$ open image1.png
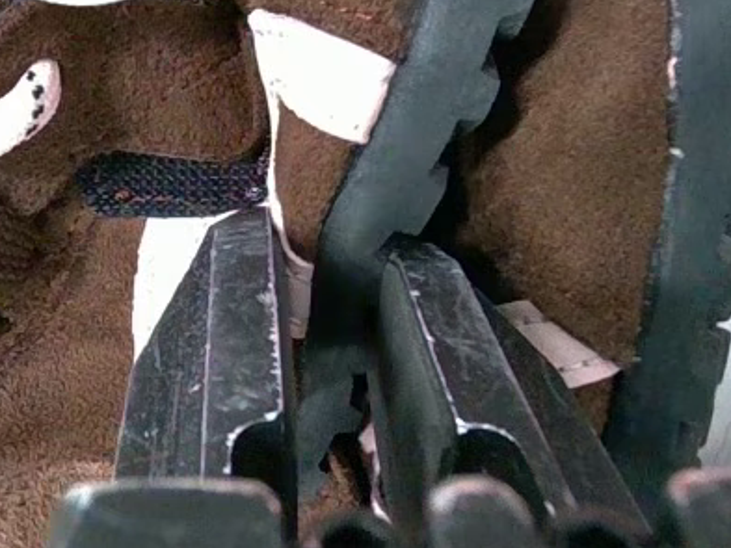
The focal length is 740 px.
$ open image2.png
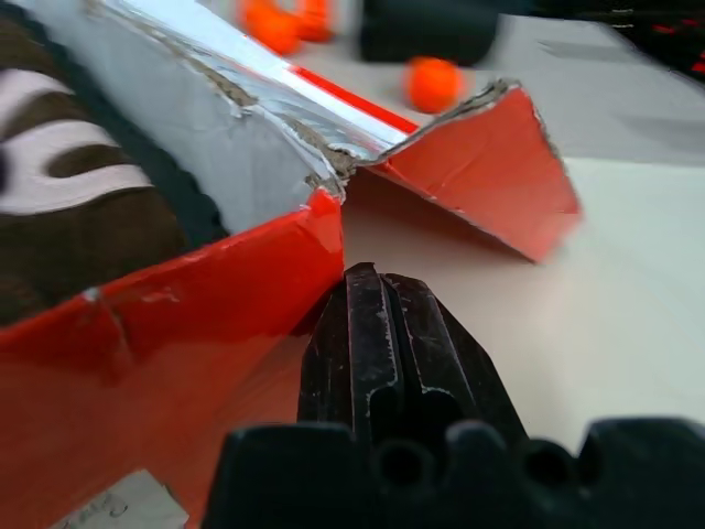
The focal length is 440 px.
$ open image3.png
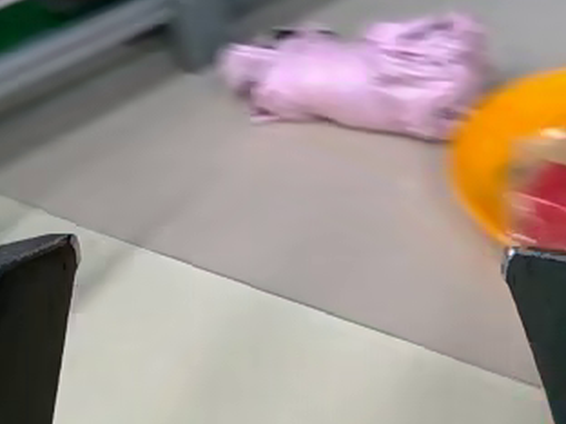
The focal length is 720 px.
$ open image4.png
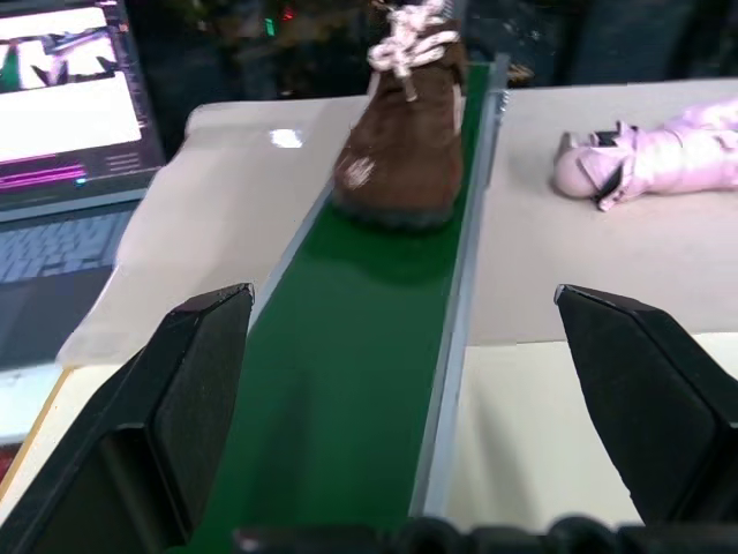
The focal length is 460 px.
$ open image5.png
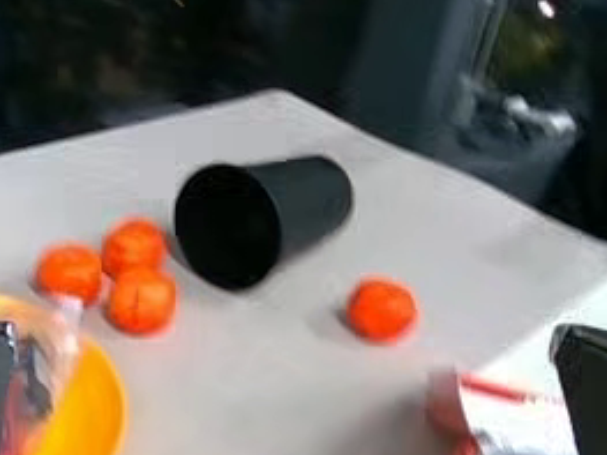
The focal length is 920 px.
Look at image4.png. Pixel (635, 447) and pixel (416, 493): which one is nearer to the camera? pixel (635, 447)
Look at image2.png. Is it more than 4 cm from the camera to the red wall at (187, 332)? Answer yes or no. Yes
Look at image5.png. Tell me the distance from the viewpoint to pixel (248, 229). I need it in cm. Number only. 63.2
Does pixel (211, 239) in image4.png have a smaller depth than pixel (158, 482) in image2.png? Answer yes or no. No
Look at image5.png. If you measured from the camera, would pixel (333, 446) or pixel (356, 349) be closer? pixel (333, 446)
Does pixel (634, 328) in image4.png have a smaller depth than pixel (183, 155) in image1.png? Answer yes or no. Yes
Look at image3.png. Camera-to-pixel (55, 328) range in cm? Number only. 9.0
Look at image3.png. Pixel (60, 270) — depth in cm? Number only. 9.4
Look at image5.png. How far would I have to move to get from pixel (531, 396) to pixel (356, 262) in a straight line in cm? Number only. 27.3
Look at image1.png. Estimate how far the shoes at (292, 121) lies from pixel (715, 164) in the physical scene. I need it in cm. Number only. 4.9
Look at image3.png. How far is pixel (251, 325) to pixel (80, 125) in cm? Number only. 24.1
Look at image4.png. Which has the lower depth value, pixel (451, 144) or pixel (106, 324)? pixel (451, 144)
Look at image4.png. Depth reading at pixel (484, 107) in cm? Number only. 28.2
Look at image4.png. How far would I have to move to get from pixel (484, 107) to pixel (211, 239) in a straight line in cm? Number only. 20.6
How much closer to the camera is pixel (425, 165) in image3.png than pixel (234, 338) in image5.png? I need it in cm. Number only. 12.6
